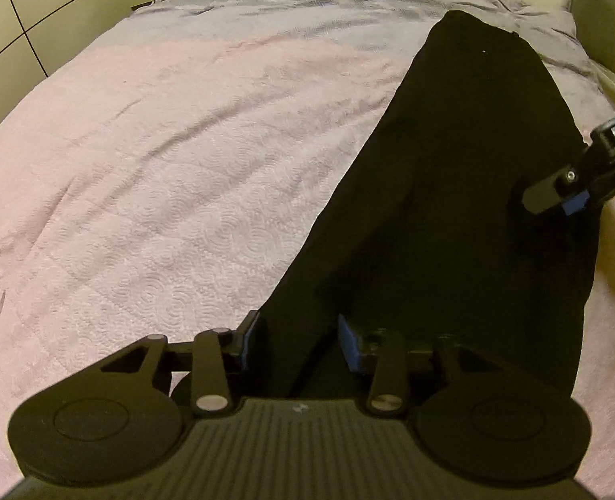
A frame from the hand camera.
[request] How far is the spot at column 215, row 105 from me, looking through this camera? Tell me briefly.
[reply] Looking through the camera, the spot at column 215, row 105 is about 11.1 inches away.
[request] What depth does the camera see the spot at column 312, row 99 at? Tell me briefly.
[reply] Measured from the camera, the spot at column 312, row 99 is 11.1 inches away.
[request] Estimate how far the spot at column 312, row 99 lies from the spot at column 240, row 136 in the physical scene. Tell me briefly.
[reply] The spot at column 240, row 136 and the spot at column 312, row 99 are 3.5 inches apart.
